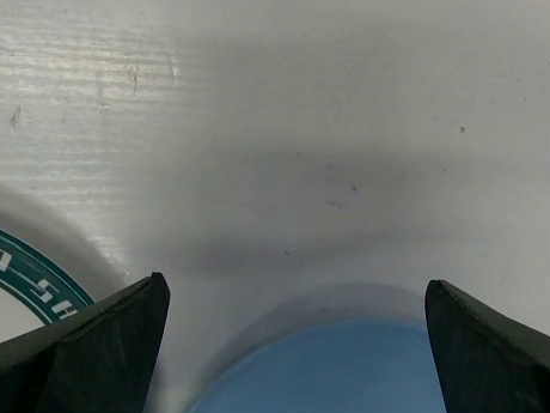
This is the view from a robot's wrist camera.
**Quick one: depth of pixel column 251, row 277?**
Roughly 229 millimeters from the viewpoint.

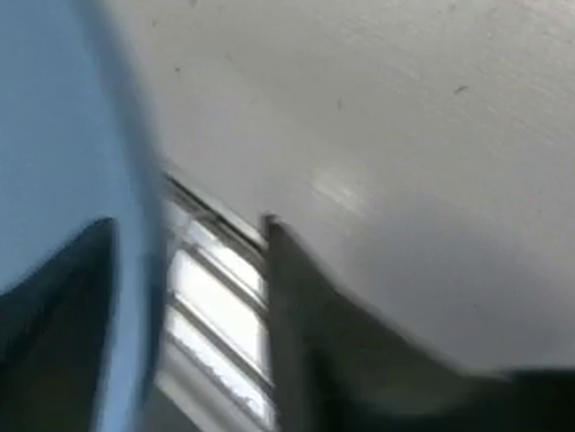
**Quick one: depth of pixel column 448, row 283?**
Roughly 344 millimeters from the viewpoint.

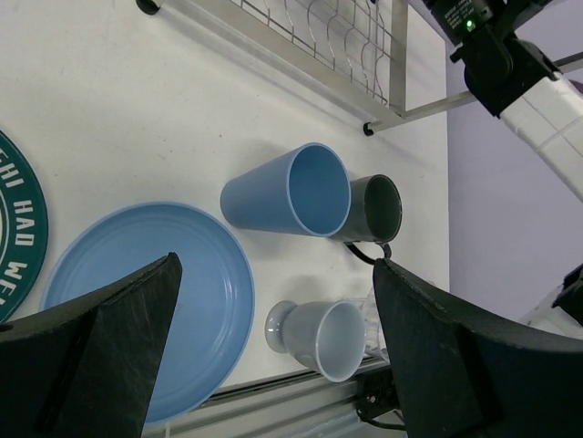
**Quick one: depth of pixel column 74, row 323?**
Roughly 79 millimeters from the viewpoint.

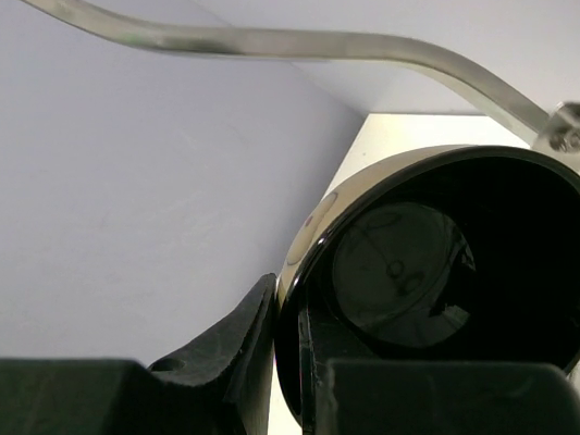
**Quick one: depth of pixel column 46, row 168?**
Roughly 567 millimeters from the viewpoint.

